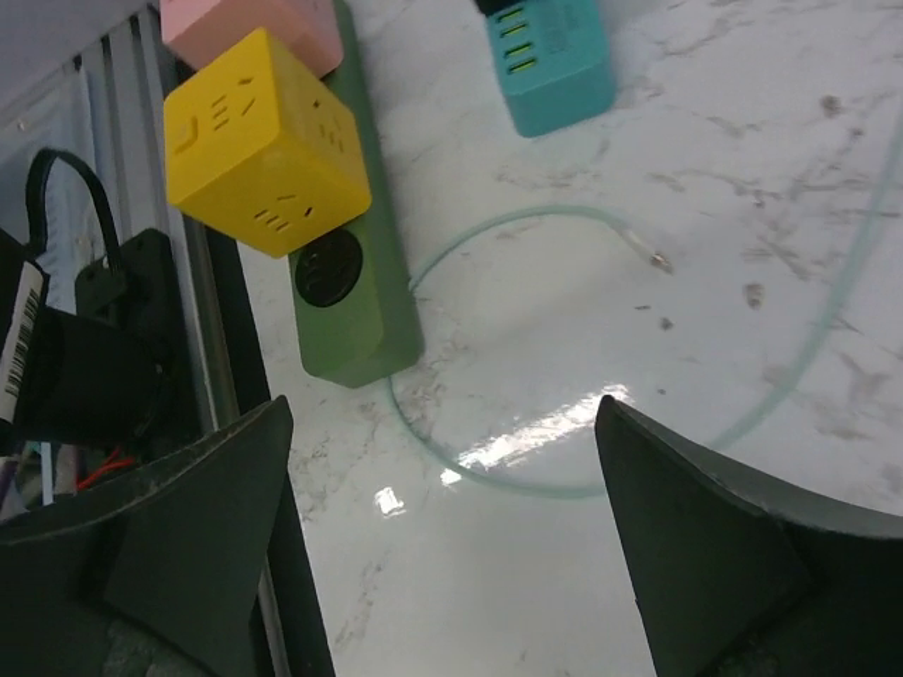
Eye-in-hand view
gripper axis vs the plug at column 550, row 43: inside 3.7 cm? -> nope
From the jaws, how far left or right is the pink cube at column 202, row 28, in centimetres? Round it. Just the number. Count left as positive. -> 10
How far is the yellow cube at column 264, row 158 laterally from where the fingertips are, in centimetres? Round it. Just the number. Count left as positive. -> 7
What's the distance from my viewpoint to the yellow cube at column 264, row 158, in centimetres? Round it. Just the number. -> 20
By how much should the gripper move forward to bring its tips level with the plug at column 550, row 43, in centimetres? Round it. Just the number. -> 17
